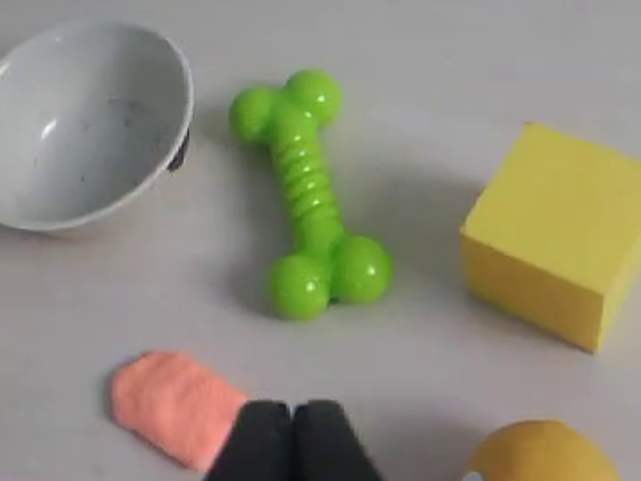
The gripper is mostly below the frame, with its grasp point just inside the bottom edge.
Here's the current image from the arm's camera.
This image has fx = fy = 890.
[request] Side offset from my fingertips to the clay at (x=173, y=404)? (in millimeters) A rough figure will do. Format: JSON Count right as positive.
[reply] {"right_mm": -48}
